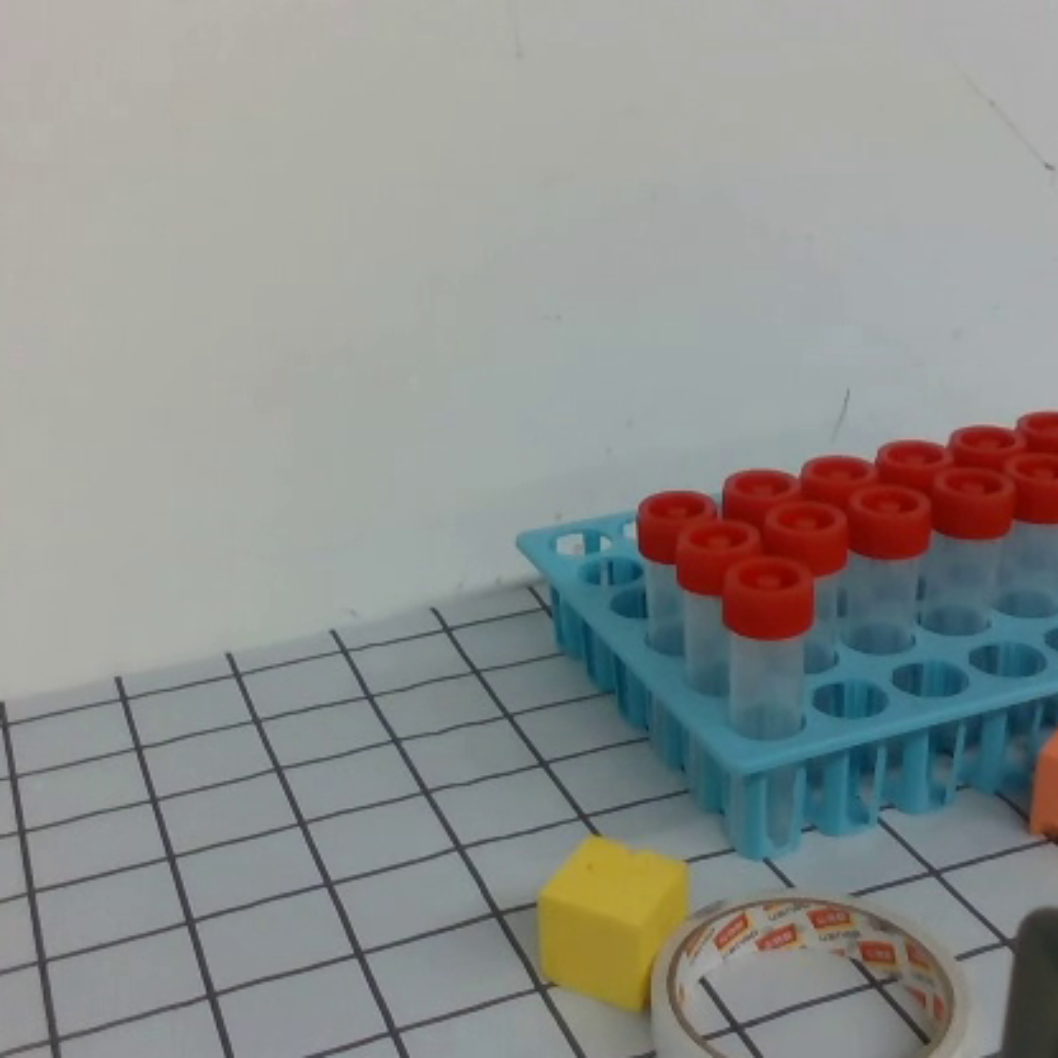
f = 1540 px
Operator: Can you estimate how far the yellow cube @ (606,914) is from the cap @ (766,586)?
Robot: ~12.2 centimeters
Operator: Tell me how wide the yellow cube is.
Robot: Looks like 4.0 centimeters.
Operator: How wide is the cap @ (766,586) where the fingers would close on it?
Robot: Around 2.8 centimeters across.
